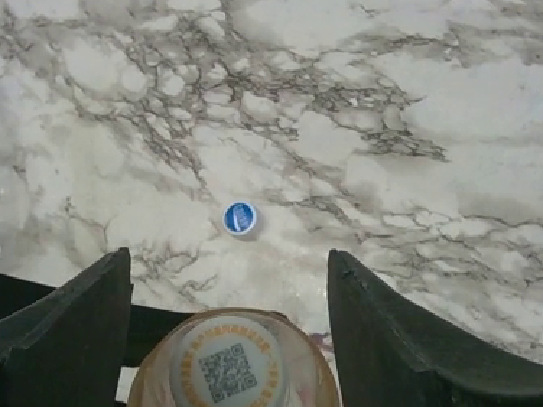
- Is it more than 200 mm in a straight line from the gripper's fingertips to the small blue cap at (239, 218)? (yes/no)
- yes
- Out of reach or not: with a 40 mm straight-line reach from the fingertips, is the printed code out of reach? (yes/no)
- no
